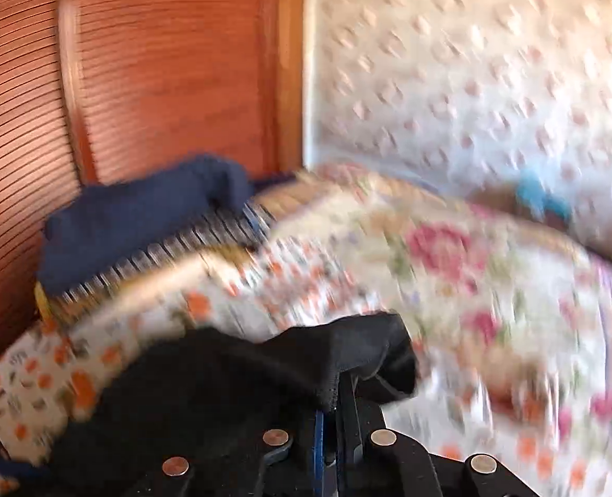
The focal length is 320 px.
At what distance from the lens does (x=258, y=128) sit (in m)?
1.094

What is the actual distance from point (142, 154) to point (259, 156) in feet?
1.567

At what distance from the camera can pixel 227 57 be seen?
0.847 metres

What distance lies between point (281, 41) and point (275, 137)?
370 mm

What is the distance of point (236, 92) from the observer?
37.04 inches

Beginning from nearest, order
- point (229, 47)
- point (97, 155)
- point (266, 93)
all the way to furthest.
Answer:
point (97, 155)
point (229, 47)
point (266, 93)

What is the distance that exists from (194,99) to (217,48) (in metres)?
0.172

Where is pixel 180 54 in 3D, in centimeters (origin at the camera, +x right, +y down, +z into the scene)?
(-33.6, -52.1, 71.6)

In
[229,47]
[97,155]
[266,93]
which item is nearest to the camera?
[97,155]

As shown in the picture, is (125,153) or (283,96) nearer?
(125,153)

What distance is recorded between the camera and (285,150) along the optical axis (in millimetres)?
1275

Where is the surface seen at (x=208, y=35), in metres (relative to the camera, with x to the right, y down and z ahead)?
(-0.281, -0.609, 0.757)

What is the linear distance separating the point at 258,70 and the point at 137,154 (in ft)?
1.632

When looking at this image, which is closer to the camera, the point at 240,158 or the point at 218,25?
the point at 218,25

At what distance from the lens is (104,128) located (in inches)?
24.93

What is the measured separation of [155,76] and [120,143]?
0.189 metres

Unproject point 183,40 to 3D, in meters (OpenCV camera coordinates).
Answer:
(-0.330, -0.559, 0.700)

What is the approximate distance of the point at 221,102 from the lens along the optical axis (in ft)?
2.974

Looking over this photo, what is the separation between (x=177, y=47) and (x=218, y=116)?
0.880 feet

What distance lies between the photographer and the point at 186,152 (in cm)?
87.2

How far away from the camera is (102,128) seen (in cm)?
62.8

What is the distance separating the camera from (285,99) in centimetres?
114.7
